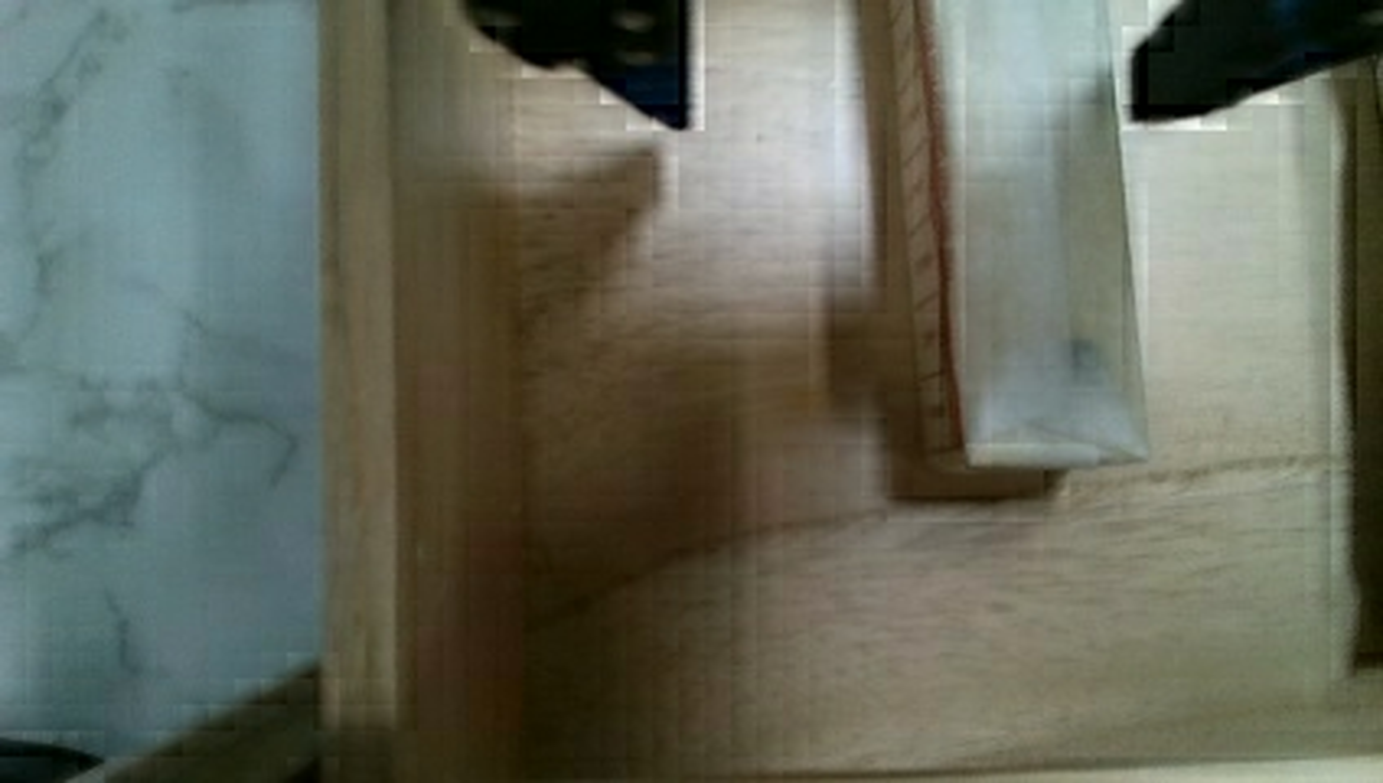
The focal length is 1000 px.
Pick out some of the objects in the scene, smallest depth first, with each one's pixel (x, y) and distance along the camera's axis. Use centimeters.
white rectangular box: [1016, 216]; 17.1 cm
wooden drawer: [627, 477]; 19.7 cm

